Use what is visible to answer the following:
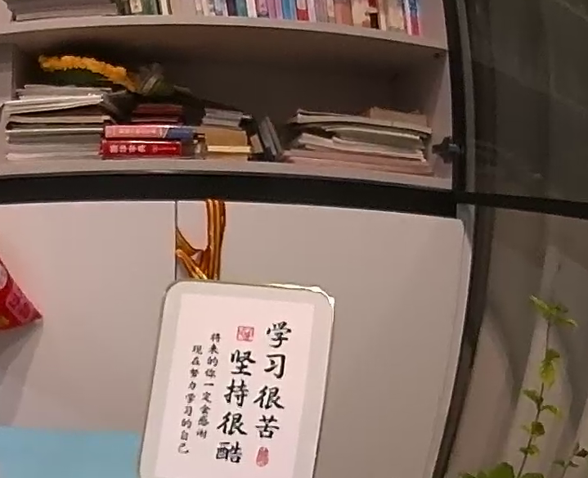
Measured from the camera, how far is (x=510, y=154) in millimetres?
853

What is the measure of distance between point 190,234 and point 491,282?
59.0 centimetres

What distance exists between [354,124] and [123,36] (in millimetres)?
464

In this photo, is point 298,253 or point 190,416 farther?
point 298,253

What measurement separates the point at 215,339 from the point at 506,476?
1.333 ft

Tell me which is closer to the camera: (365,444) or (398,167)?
(365,444)

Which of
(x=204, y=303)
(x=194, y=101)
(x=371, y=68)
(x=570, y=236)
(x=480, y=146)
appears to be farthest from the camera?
(x=371, y=68)

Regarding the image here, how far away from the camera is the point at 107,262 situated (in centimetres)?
78.4

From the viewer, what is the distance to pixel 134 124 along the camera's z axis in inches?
34.83

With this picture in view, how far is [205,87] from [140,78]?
0.177 metres

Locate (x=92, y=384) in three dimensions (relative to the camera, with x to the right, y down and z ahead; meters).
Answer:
(-0.346, 0.249, 0.794)

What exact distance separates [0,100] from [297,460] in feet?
2.623

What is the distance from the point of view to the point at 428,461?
37.52 inches

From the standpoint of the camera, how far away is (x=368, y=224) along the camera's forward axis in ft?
2.866

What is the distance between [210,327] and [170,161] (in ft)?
1.202

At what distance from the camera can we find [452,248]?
0.912 metres

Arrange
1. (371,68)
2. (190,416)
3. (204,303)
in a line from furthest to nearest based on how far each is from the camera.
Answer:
1. (371,68)
2. (204,303)
3. (190,416)

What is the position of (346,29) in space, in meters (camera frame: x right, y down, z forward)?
(0.117, -0.388, 0.882)

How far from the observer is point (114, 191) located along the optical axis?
0.802 m

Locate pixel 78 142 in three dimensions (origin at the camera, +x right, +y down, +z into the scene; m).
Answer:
(-0.364, -0.180, 0.819)

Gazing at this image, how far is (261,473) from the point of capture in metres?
0.486

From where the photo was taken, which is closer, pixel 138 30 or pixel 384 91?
pixel 138 30

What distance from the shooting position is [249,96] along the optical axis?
42.45 inches
